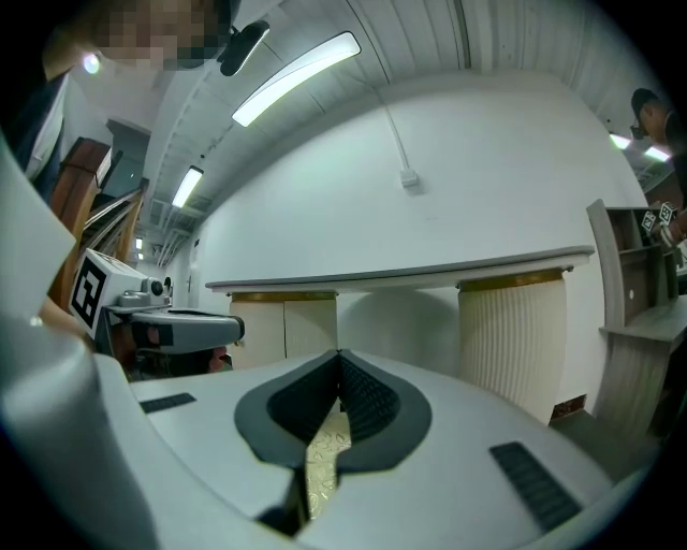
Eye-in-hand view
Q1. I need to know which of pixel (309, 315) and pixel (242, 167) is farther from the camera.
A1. pixel (242, 167)

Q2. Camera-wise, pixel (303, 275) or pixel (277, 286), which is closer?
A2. pixel (277, 286)

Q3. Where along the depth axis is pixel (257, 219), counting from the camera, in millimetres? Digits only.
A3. 1479

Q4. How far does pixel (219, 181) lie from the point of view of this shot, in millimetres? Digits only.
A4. 2119

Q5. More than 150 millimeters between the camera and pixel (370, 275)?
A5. Yes.

